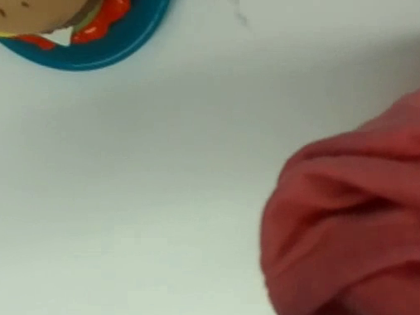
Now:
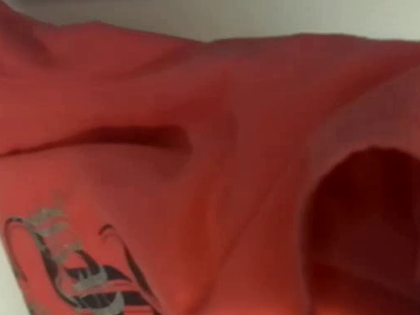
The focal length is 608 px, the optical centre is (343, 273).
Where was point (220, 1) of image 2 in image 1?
out of view
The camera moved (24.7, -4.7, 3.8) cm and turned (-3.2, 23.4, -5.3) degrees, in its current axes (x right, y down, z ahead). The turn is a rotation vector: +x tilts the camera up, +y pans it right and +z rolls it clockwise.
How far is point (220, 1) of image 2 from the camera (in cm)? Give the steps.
Same point in image 1: out of view, so can't triangulate
Estimated depth ≈ 27.8 cm
